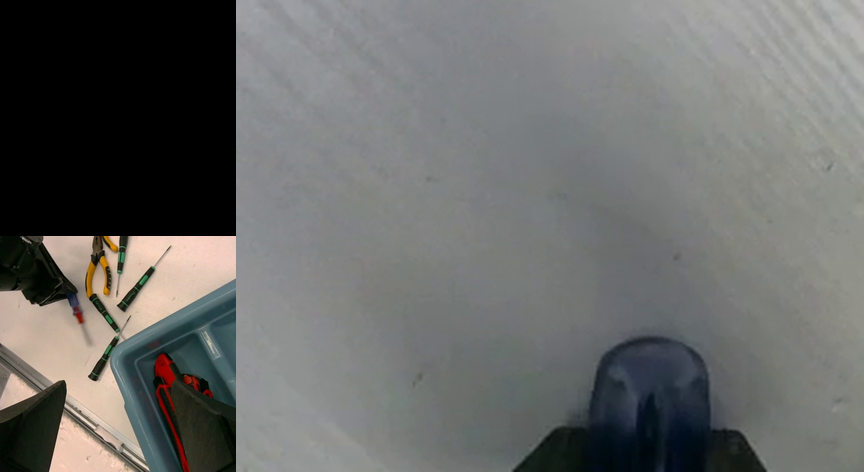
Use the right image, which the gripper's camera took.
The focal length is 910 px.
What's the length of the vector from the white table seen at (395, 128) to the spot at (520, 136)? approximately 0.7 in
Compute the depth of the white table seen at (395, 128) in camera coordinates. approximately 5.1 in
From where the camera sits, does the spot at (286, 38) lie nearer than the spot at (359, 470)? True or false? true
